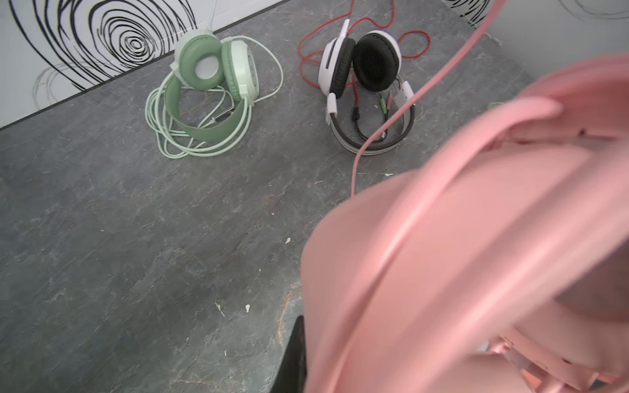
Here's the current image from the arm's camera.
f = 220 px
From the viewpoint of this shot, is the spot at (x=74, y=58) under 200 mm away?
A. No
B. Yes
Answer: A
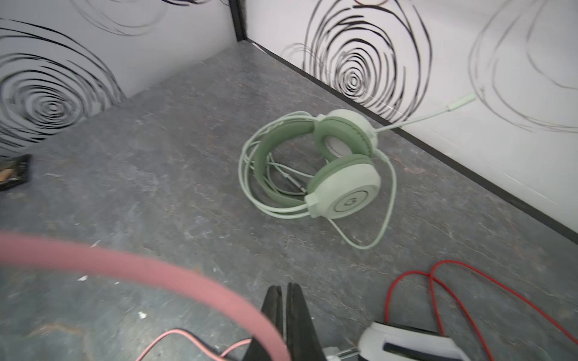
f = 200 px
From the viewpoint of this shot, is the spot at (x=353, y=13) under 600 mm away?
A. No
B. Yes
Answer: B
